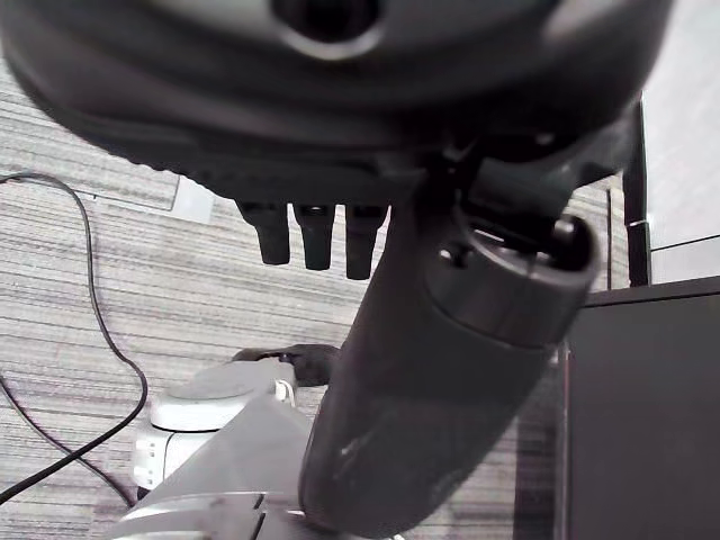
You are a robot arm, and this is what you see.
distance from camera to the spot at pixel [622, 326] (millimeters) = 391
distance from camera to the spot at pixel [199, 260] (millimeters) = 564
distance from camera to the spot at pixel [631, 344] (millimeters) = 379
distance from camera to the spot at pixel [384, 340] (millimeters) = 69
distance from camera to the spot at pixel [438, 108] (millimeters) = 43
distance from camera to the spot at pixel [704, 370] (millimeters) = 312
range to the spot at pixel [162, 370] (millimeters) = 533
spatial distance the spot at pixel [162, 370] to the spot at pixel [704, 370] (millimeters) = 674
